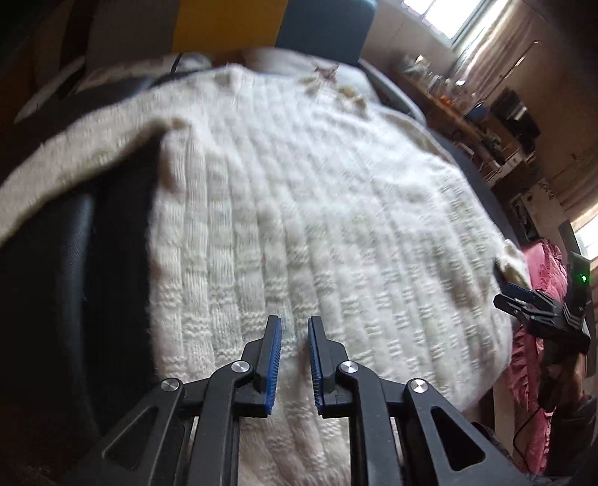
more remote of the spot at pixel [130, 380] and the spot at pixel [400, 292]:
spot at pixel [400, 292]
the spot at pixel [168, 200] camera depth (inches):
5.9
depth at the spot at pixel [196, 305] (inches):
5.0
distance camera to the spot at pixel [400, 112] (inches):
22.8
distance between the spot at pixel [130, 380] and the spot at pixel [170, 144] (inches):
7.5
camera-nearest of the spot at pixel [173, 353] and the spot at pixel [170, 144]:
spot at pixel [173, 353]
